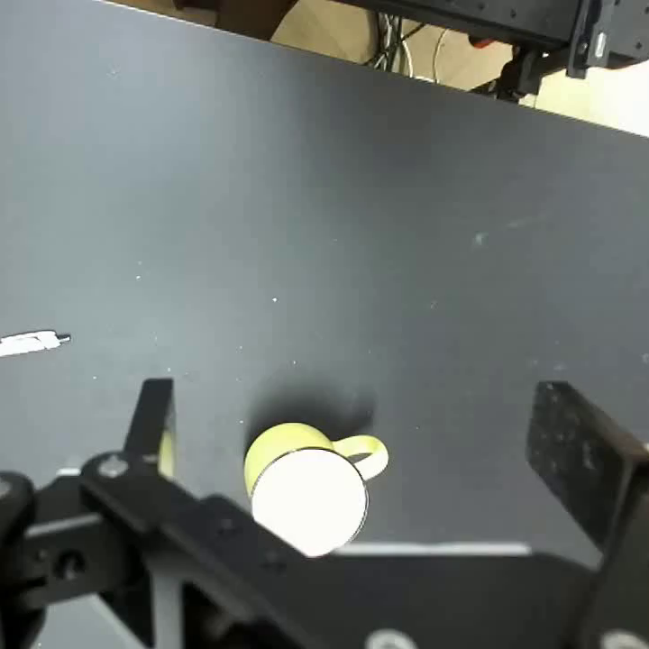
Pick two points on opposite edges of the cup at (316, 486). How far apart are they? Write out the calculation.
Real size: about 11.3 cm
Edge pixels: (245, 457), (367, 507)
Size in pixels = sqrt((367 - 245)^2 + (507 - 457)^2) = 132 px
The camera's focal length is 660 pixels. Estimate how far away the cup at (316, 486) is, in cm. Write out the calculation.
Distance = focal length * real size / size in pixels = 660 * 11.3 / 132 = 56.5 cm
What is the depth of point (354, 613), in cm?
7.4
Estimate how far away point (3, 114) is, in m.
0.538
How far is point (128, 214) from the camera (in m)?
0.563
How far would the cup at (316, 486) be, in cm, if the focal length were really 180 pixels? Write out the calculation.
Distance = focal length * real size / size in pixels = 180 * 11.3 / 132 = 15.4 cm
